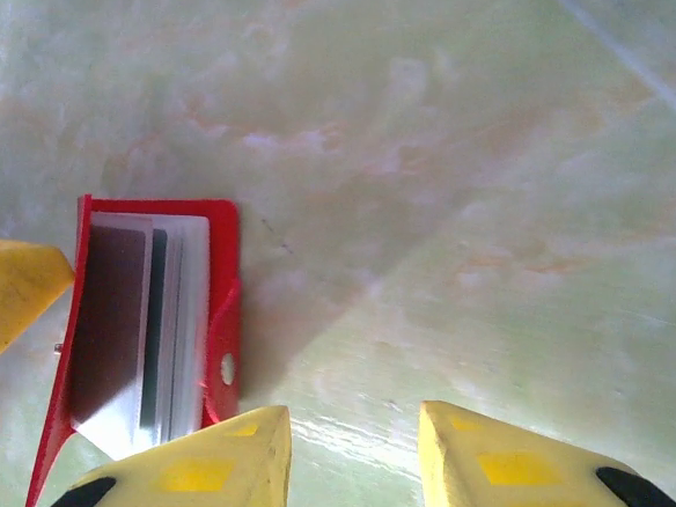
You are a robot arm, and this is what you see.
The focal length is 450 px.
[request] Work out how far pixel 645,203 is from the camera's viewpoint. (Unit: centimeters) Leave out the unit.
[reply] 11.3
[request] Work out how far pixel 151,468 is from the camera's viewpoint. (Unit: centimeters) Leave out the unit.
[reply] 6.8
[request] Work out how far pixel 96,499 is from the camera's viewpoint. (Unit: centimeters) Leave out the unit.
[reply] 6.0
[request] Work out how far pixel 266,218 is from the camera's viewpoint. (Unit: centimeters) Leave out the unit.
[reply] 16.7
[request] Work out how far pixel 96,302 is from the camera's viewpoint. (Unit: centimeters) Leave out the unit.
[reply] 18.9
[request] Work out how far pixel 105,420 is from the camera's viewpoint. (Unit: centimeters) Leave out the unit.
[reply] 19.2
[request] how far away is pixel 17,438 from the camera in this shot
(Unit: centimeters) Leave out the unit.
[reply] 24.3
